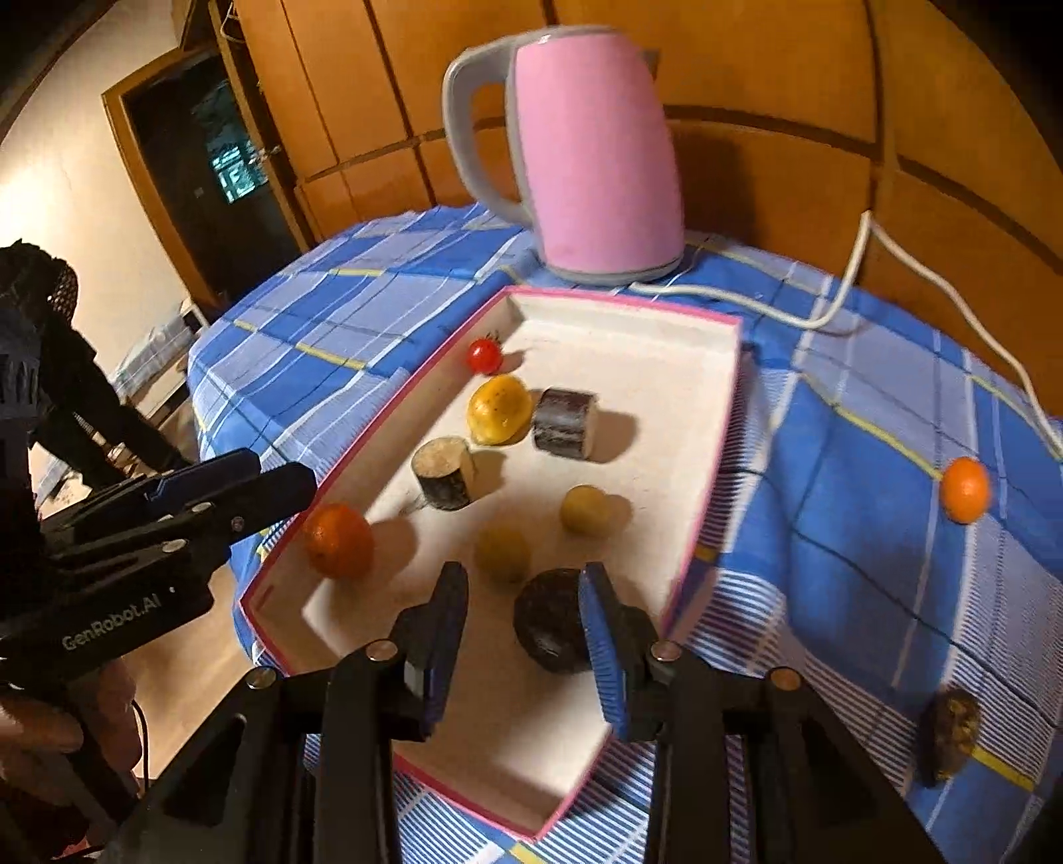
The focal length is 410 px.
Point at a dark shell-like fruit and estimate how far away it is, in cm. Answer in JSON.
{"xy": [548, 625], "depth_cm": 14.6}
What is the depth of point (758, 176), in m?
0.300
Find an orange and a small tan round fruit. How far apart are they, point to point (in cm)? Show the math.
Orange: at (337, 535), depth ≈ 18.1 cm
Small tan round fruit: at (584, 505), depth ≈ 18.1 cm
Gap in the image plane ≈ 11.8 cm
Depth gap = 18.1 - 18.1 = 0.0 cm
Distance = √(gap in the image plane² + depth gap²) = √(11.8² + 0.0²) = 11.8 cm
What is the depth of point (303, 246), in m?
1.523
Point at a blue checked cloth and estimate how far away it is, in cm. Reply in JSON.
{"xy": [843, 574], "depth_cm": 15.0}
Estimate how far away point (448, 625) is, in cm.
8.9
